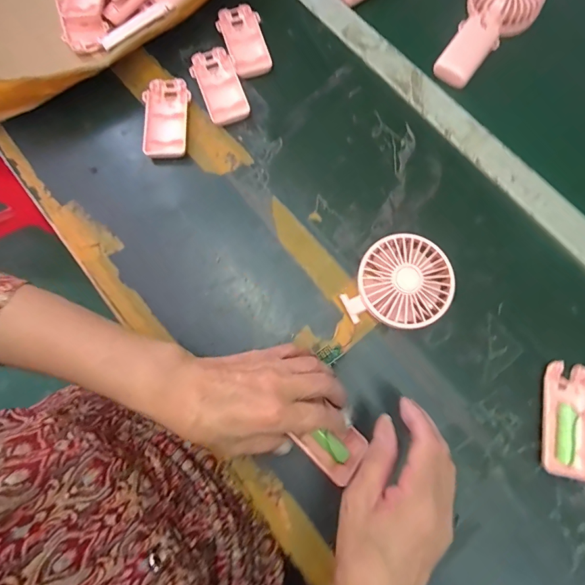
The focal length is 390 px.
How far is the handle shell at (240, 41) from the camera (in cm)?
47.0
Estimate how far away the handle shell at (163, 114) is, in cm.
43.9
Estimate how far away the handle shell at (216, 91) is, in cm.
45.1
